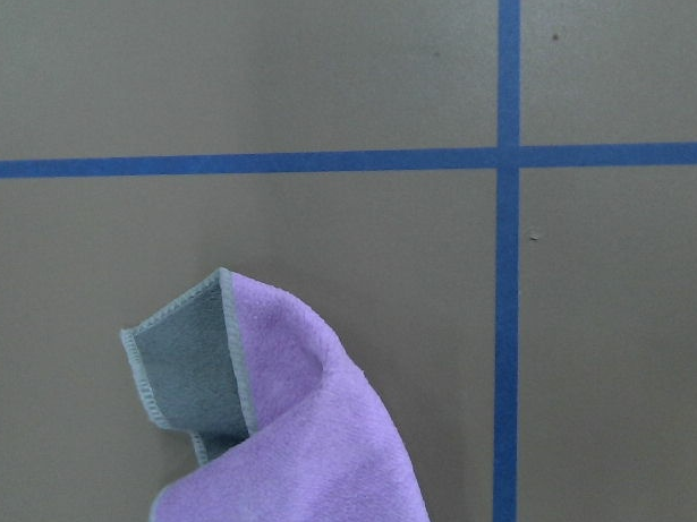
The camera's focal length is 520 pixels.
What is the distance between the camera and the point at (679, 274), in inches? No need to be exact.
9 inches
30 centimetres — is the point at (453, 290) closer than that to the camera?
yes
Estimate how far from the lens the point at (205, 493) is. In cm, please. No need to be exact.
22 centimetres
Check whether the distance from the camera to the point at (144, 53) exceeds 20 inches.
no
